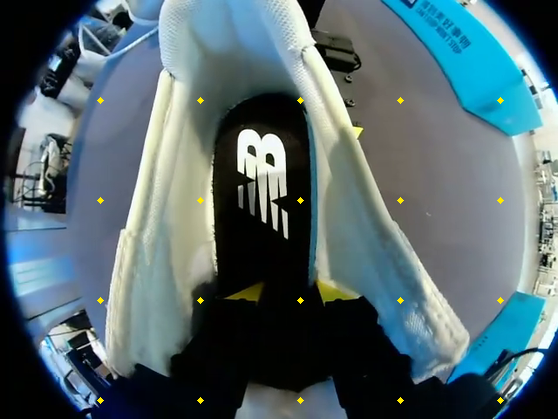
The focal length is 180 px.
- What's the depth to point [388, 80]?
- 13.8 centimetres
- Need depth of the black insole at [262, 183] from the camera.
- 9.4 centimetres
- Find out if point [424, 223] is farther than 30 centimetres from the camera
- No
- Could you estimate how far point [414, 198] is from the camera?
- 13.6 centimetres
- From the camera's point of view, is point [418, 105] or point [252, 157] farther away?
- Point [418, 105]
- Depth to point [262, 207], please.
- 9.5 centimetres
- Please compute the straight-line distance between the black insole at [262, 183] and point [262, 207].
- 1.2 centimetres
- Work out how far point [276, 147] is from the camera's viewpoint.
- 9.3 centimetres
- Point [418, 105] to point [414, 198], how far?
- 11.2 centimetres
